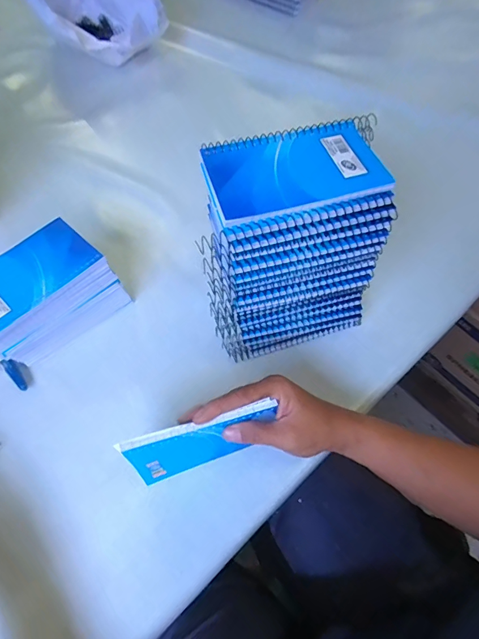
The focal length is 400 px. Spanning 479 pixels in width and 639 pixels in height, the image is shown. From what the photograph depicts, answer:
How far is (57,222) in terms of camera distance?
429 millimetres

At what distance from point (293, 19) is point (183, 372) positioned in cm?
79.1

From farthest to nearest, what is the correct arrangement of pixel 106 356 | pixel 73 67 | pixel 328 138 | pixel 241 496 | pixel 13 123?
pixel 73 67
pixel 13 123
pixel 106 356
pixel 241 496
pixel 328 138

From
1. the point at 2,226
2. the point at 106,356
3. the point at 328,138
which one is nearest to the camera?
the point at 328,138

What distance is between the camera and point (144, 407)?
0.418 metres

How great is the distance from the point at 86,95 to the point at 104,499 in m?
0.645

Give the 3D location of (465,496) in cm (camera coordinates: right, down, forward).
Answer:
(18.6, 14.6, 33.2)

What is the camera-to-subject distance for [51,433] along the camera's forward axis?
404 mm

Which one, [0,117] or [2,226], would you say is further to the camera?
[0,117]

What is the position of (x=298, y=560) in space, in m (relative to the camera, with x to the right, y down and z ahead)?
(0.071, 0.291, 0.486)

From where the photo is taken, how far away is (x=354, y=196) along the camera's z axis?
297 millimetres

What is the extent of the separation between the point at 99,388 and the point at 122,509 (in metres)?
0.124

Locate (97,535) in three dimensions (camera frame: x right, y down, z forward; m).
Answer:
(-0.127, 0.192, 0.359)

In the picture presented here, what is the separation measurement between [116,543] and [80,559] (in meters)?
0.032

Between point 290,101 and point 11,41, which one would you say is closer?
point 290,101

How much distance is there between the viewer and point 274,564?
49.1cm

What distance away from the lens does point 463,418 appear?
1104 mm

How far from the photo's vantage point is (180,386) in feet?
1.400

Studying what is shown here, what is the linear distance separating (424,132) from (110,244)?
50.0 cm

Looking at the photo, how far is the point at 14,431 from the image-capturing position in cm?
40.3

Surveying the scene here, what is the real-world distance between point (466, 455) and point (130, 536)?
0.299m

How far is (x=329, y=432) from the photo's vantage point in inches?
13.66
